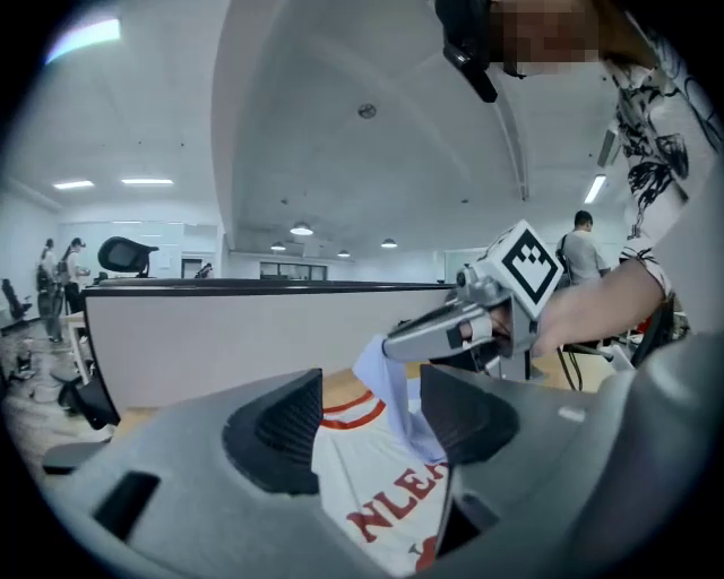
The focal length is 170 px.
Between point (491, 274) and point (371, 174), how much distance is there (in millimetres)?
4177

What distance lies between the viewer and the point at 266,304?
13.24 inches

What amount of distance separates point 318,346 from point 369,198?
15.962 ft

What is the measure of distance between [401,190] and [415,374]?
4.617 meters

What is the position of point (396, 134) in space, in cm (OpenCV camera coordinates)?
(48.7, -256.4, 229.9)

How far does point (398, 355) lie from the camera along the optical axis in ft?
0.528

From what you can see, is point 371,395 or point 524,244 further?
point 371,395

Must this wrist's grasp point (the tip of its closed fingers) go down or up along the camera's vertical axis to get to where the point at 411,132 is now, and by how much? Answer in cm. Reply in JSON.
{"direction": "up", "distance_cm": 262.0}

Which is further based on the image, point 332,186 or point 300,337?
point 332,186

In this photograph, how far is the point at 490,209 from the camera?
14.174ft

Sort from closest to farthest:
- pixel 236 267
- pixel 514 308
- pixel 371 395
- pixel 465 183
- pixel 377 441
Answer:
pixel 514 308
pixel 377 441
pixel 371 395
pixel 465 183
pixel 236 267

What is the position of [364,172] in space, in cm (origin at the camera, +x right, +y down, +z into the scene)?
(-6.2, -253.1, 340.3)

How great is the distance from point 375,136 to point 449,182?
2.218m

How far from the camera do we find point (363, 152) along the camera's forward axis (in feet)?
9.091

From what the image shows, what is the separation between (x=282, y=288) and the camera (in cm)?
36.1

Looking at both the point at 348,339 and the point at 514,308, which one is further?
the point at 348,339

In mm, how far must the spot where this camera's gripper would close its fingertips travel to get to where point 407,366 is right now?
463

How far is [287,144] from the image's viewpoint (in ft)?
7.789

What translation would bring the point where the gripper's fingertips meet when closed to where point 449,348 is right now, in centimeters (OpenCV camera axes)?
(6.7, 0.5, 3.2)

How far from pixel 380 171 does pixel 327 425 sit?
4180 millimetres

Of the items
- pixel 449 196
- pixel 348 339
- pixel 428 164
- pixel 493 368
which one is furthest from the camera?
pixel 449 196

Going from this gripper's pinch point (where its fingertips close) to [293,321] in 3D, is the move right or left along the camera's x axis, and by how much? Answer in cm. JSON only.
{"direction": "left", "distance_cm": 18.2}

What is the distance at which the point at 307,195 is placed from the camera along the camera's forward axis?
4177mm

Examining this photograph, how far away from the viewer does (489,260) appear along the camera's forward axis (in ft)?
0.451

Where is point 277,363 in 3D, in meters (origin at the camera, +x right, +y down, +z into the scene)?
(-0.209, 0.182, 0.351)

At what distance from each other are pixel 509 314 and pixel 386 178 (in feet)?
14.179

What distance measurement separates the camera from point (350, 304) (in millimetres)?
486
